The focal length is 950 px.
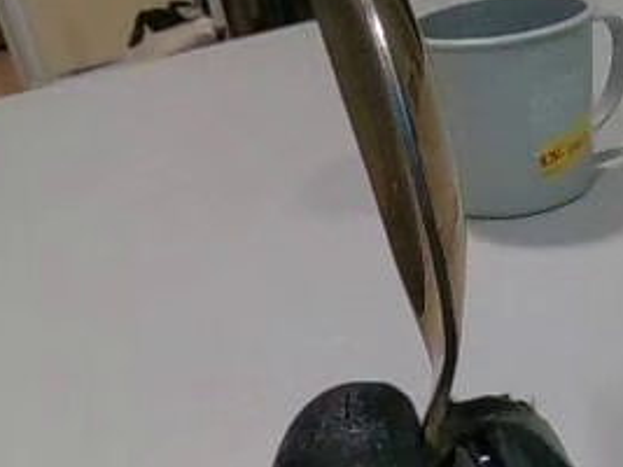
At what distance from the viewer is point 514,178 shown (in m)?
0.384

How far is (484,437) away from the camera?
79mm

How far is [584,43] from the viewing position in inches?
14.70

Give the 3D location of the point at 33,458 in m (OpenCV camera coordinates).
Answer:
(-0.086, 0.070, 0.292)

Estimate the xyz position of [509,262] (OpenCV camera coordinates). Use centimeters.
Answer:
(7.4, 1.1, 35.4)

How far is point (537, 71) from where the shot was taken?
1.209 ft

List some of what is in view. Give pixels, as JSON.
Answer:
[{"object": "spoon", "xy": [386, 99]}]

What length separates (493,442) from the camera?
7.8cm

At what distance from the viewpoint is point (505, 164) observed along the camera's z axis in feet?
1.257

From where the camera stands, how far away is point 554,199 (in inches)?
15.15

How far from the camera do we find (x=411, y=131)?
0.084 metres

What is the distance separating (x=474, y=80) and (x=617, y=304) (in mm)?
109
